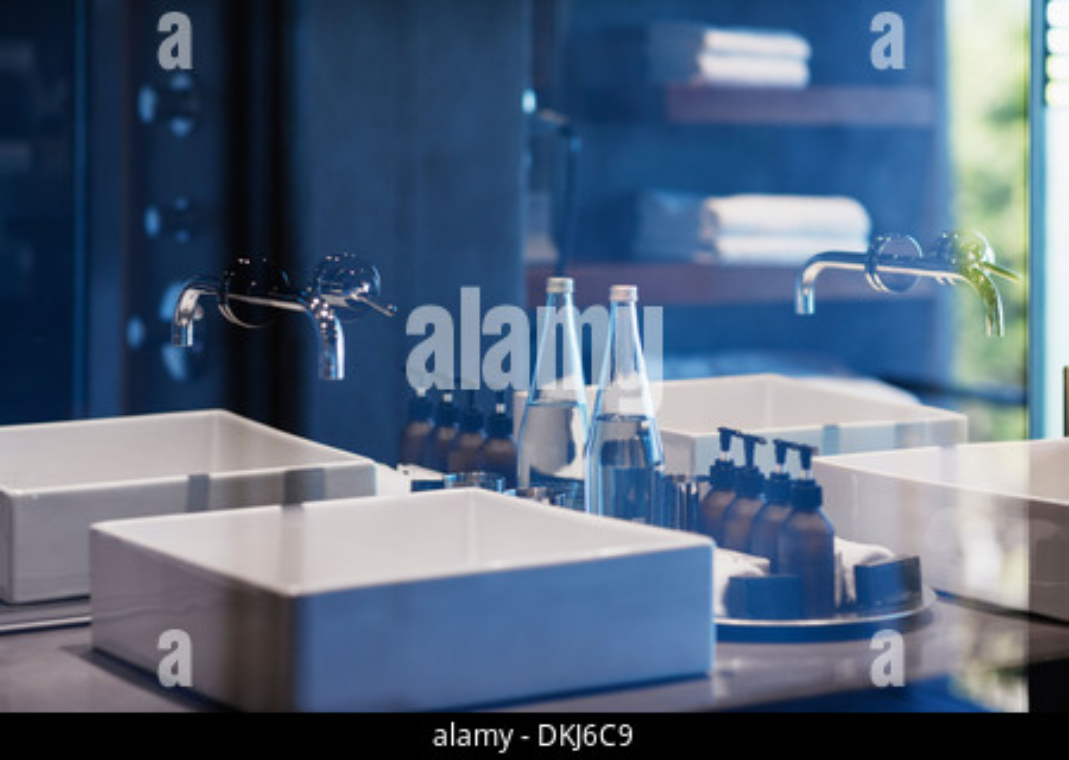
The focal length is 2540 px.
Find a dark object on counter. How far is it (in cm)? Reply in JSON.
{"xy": [811, 545], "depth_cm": 238.5}
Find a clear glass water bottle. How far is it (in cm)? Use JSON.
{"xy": [625, 423], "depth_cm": 258.8}
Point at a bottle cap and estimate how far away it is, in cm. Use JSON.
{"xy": [806, 483], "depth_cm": 238.8}
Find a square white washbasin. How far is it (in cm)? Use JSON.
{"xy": [402, 599], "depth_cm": 211.9}
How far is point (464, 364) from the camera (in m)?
2.787
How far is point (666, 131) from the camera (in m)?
3.565
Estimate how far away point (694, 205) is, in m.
3.560
